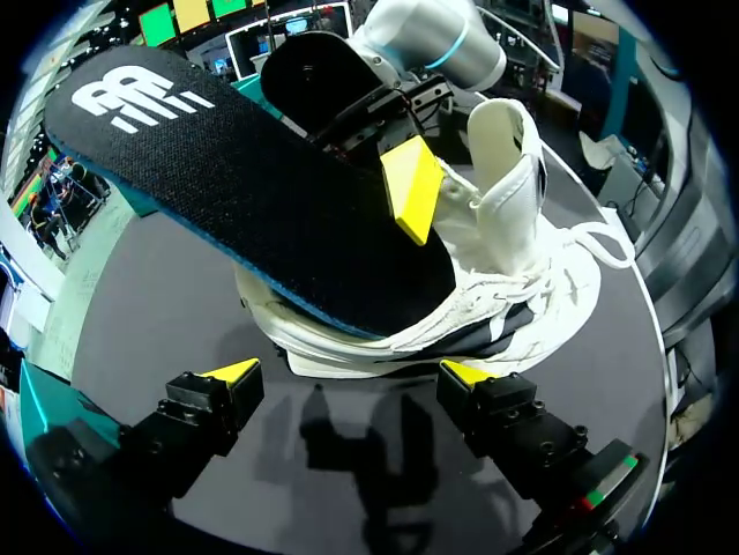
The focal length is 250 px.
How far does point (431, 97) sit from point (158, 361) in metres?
0.35

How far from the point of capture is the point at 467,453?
0.13 meters

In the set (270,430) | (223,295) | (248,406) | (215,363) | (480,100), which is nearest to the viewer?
(248,406)

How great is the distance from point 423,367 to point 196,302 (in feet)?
0.80

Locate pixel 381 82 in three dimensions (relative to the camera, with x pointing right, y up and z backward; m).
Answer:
(0.013, 0.129, -0.125)

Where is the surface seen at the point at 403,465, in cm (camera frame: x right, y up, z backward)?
(3.0, -13.6, -13.6)

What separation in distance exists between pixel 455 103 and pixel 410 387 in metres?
0.69

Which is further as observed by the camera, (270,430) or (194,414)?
(270,430)

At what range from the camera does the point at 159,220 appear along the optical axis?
341 mm

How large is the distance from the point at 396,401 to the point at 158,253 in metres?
0.39

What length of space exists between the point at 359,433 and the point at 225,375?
11.9 cm

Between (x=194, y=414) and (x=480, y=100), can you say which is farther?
(x=480, y=100)

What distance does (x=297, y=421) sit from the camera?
161 mm

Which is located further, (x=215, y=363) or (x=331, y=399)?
(x=215, y=363)

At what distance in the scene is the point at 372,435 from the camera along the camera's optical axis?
5.98 inches

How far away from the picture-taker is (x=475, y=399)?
0.07m

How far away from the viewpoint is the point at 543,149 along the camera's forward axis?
1.186 ft

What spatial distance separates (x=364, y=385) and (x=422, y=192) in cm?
14.4

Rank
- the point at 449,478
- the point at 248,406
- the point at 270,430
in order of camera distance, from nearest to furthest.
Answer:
the point at 248,406, the point at 449,478, the point at 270,430

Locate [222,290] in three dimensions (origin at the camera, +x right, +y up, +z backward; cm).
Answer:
(-15.2, -1.5, -23.6)

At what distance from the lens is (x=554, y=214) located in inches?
9.98

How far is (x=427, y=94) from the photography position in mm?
116

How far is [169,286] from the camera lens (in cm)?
24.9
